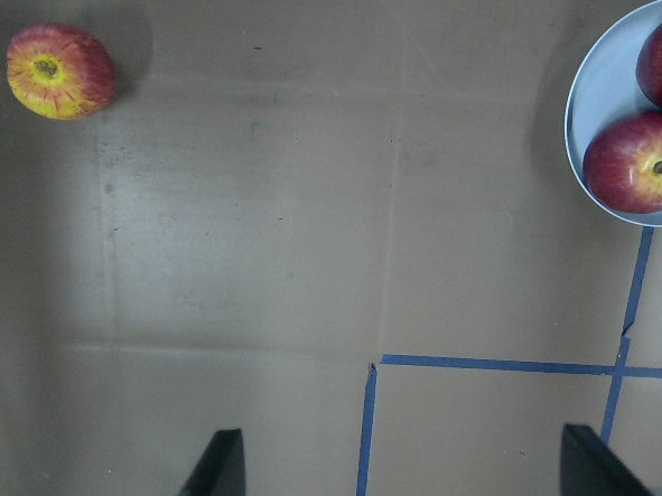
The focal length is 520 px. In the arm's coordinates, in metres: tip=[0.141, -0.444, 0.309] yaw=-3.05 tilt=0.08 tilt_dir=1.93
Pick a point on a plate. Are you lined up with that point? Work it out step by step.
Plate: pixel (606, 94)
Spot straight below the gripper: (369, 255)
Error right in the picture: about 0.199 m
Error up in the picture: about 0.132 m
Picture right, in the arm's axes = (cos(yaw), sin(yaw)) = (cos(-3.05), sin(-3.05)) = (-0.996, -0.091)
Picture up, in the arm's axes = (-sin(yaw), cos(yaw)) = (0.091, -0.996)
Move = error right * picture right + error up * picture up = 0.199 * (-0.996, -0.091) + 0.132 * (0.091, -0.996) = (-0.186, -0.150) m
Target = tip + move = (0.141, -0.444) + (-0.186, -0.150) = (-0.045, -0.594) m
Length of the move = sqrt((-0.186)^2 + (-0.150)^2) = 0.239 m
Lined up (within 0.02 m)? 0.239 >= 0.02, so no
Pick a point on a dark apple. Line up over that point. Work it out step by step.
Dark apple: pixel (641, 162)
Spot straight below the gripper: (369, 255)
Error right in the picture: about 0.200 m
Error up in the picture: about 0.077 m
Picture right, in the arm's axes = (cos(yaw), sin(yaw)) = (cos(-3.05), sin(-3.05)) = (-0.996, -0.091)
Picture up, in the arm's axes = (-sin(yaw), cos(yaw)) = (0.091, -0.996)
Move = error right * picture right + error up * picture up = 0.200 * (-0.996, -0.091) + 0.077 * (0.091, -0.996) = (-0.192, -0.095) m
Target = tip + move = (0.141, -0.444) + (-0.192, -0.095) = (-0.051, -0.539) m
Length of the move = sqrt((-0.192)^2 + (-0.095)^2) = 0.214 m
Lined up to begin with (within 0.02 m)? 0.214 >= 0.02, so no
